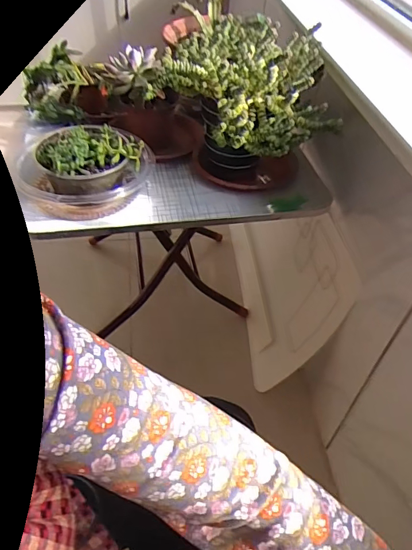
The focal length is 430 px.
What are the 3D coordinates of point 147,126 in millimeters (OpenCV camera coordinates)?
(-128, -326, 952)

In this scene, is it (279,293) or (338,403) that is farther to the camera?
(279,293)

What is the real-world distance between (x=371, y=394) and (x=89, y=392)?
0.655m

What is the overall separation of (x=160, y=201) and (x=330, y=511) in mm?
612

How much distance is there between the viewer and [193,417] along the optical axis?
0.293 meters

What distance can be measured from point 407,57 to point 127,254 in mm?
973

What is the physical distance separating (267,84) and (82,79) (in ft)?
1.591

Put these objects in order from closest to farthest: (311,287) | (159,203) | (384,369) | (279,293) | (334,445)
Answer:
(384,369) → (159,203) → (334,445) → (311,287) → (279,293)

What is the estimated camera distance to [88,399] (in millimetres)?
250

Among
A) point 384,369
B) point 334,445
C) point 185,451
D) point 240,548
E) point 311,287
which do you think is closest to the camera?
point 185,451

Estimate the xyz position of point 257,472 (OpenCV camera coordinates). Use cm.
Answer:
(3.6, 13.8, 30.4)

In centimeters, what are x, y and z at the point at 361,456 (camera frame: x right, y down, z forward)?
(29.3, 34.0, 81.7)

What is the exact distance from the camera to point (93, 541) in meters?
0.462

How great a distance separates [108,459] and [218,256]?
3.976 ft

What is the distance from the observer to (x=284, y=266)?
117.4 centimetres

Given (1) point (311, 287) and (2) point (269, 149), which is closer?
(2) point (269, 149)

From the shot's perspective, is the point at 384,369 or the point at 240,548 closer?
the point at 240,548

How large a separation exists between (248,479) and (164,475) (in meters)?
0.060

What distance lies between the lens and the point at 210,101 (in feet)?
2.435

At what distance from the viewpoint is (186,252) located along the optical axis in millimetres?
1094

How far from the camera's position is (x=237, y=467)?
297 mm

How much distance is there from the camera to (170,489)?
279 millimetres

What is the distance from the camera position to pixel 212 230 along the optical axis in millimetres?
1409
